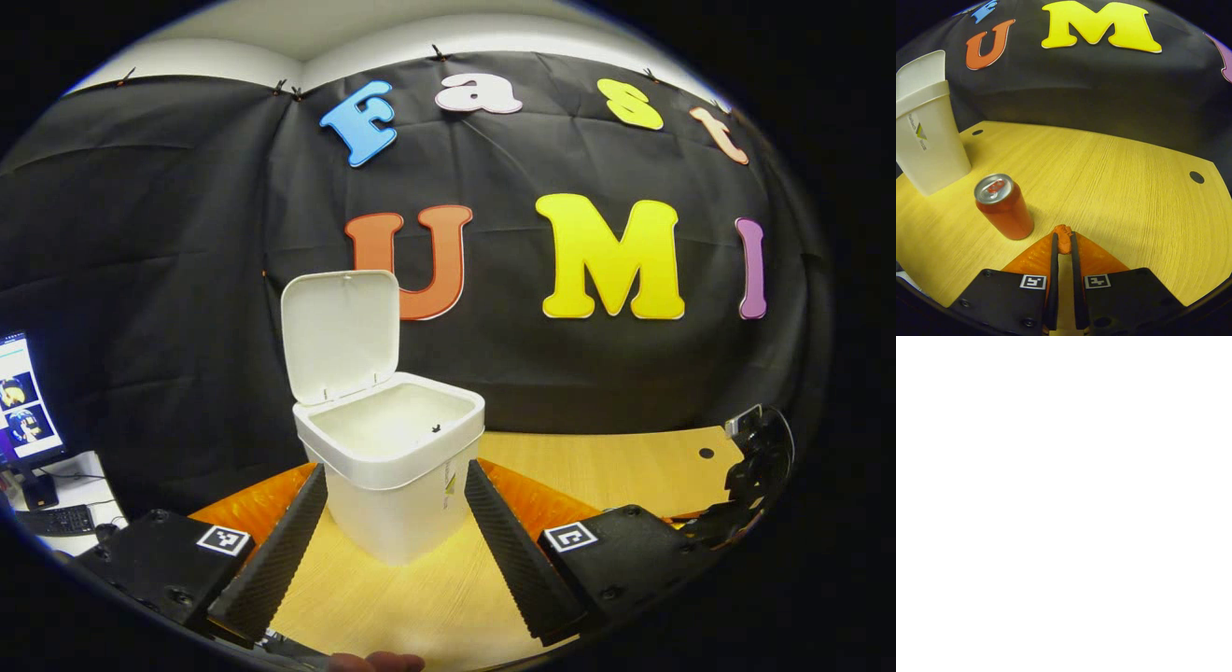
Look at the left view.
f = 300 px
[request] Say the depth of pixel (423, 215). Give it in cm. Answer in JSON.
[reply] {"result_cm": 62.4}
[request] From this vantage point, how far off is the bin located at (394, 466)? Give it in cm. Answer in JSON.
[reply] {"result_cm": 24.5}
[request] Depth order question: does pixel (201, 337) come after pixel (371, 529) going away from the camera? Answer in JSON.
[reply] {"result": true}
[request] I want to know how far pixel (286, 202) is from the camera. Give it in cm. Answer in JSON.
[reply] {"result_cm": 66.1}
